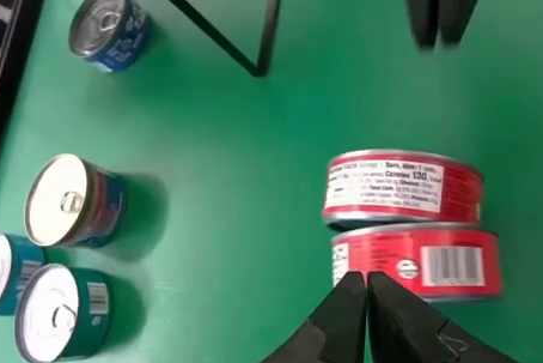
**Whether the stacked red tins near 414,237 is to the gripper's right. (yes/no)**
Yes.

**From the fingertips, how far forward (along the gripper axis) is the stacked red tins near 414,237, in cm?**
The along-axis distance from the fingertips to the stacked red tins near 414,237 works out to 5.7 cm.

